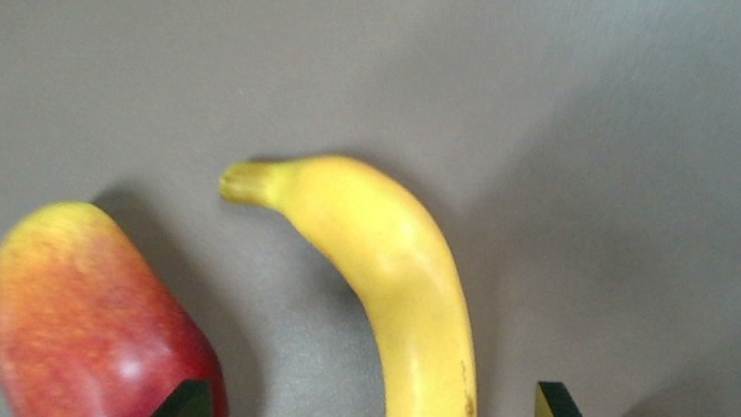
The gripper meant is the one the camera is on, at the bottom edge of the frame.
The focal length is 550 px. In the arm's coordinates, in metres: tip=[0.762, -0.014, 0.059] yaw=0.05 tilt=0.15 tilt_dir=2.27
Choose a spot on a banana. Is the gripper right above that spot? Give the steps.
Banana: at (404, 311)
Spot straight below the gripper: (384, 386)
Gap right in the picture ~ 0.007 m
Gap up in the picture ~ 0.026 m
Picture right, in the arm's axes = (cos(yaw), sin(yaw)) = (cos(0.05), sin(0.05)) = (0.999, 0.050)
Picture up, in the arm's axes = (-sin(yaw), cos(yaw)) = (-0.050, 0.999)
Move = gap right * picture right + gap up * picture up = 0.007 * (0.999, 0.050) + 0.026 * (-0.050, 0.999) = (0.006, 0.026) m
Goal = tip + move = (0.762, -0.014) + (0.006, 0.026) = (0.768, 0.012) m
Distance to move = sqrt(0.006**2 + 0.026**2) = 0.027 m
Lined up (within 0.02 m)? 0.027 >= 0.02, so no
